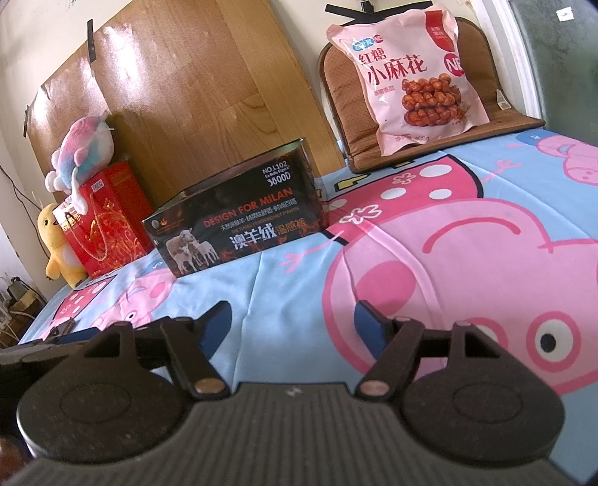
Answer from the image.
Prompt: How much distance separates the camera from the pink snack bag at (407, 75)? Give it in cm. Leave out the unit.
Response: 30.4

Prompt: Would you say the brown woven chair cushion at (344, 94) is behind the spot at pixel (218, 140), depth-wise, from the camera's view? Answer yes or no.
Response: no

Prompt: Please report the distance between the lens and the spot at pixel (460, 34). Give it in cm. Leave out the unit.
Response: 31.4

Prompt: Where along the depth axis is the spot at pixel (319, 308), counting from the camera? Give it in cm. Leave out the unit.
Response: 17.7

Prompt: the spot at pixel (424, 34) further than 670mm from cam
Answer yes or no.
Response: no

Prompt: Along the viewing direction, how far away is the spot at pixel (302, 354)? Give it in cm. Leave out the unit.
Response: 14.9

